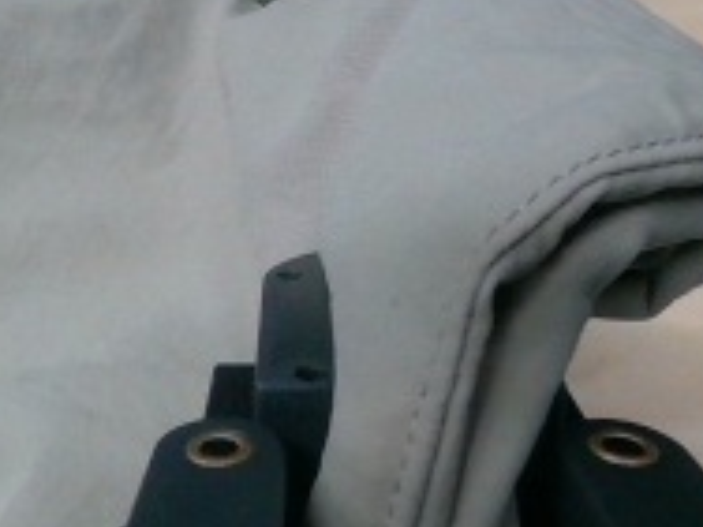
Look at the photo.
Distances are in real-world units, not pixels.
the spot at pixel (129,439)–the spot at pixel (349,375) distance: 6 cm
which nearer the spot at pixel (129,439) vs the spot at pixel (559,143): The spot at pixel (559,143)
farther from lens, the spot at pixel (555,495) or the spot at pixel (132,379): The spot at pixel (132,379)
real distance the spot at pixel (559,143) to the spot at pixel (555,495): 3 cm
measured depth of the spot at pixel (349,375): 8 cm
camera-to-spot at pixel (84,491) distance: 11 cm
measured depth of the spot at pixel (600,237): 7 cm
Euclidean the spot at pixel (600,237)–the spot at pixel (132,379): 9 cm
